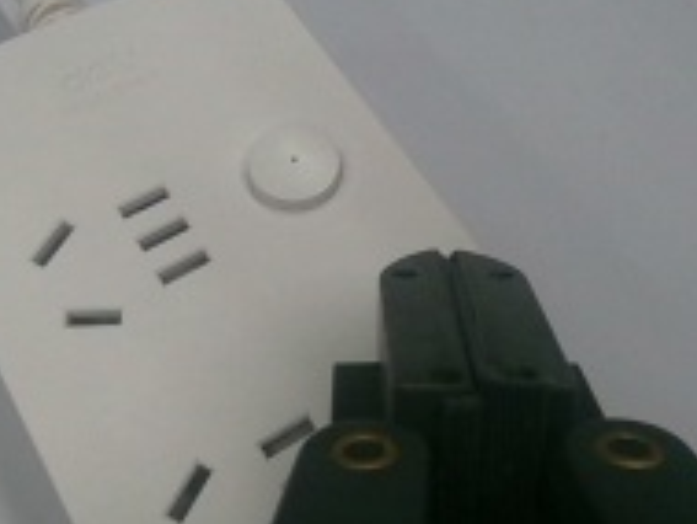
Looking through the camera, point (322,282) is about 0.12 metres away.
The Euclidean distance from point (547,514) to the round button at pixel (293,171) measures 0.07 metres.
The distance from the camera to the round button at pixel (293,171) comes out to 0.12 metres.
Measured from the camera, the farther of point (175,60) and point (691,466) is point (175,60).
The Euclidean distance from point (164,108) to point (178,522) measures 0.06 metres.
